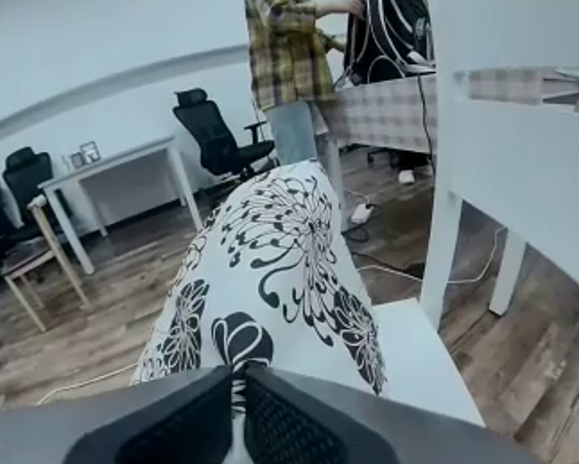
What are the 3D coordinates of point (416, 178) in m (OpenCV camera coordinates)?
(1.048, -0.432, 2.144)

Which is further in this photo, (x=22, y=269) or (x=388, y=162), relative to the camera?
(x=388, y=162)

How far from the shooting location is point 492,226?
4.243 ft

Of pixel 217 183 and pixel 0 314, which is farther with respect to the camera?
pixel 217 183

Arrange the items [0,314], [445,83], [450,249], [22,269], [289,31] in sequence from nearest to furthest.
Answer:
[445,83], [450,249], [289,31], [22,269], [0,314]

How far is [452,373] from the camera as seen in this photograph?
287mm

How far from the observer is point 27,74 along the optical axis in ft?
4.840

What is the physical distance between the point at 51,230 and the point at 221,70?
225.0cm

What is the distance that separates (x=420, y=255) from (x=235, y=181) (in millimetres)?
2247

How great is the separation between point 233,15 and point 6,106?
2.378 m

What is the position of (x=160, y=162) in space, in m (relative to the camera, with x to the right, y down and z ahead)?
(-1.312, -0.728, 2.512)

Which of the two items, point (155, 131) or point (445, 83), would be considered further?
point (155, 131)

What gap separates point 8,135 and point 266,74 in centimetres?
252.6

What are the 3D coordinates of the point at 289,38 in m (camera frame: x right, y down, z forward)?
(0.022, -0.745, 0.914)

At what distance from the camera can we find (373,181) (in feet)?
7.341

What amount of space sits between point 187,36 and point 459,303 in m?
2.920

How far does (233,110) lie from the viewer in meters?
2.708

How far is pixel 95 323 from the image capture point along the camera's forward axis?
43.87 inches

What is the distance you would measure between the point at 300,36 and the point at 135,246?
186.9 cm

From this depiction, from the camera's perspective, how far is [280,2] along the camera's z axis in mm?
759

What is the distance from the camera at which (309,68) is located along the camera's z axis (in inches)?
38.48

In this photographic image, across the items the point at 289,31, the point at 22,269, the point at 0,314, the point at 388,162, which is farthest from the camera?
the point at 388,162

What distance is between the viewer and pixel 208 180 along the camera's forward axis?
2825 millimetres
